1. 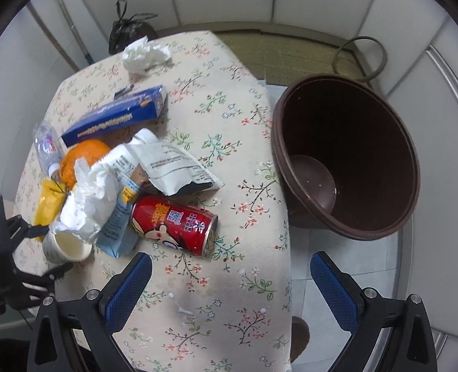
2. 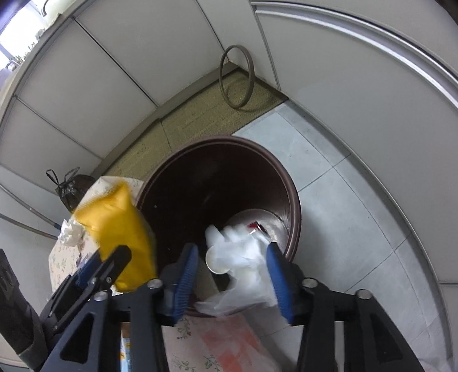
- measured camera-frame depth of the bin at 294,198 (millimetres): 199
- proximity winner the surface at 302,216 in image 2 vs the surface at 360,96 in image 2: surface at 360,96 in image 2
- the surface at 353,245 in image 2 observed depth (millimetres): 375
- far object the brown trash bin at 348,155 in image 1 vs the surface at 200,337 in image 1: brown trash bin at 348,155 in image 1
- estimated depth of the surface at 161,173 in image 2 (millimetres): 307
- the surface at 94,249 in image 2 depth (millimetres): 342
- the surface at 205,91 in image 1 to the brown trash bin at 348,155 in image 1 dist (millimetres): 343
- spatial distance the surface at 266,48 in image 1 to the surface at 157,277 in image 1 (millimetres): 842
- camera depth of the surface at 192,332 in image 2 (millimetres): 210
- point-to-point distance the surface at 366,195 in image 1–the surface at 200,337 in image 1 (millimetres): 400
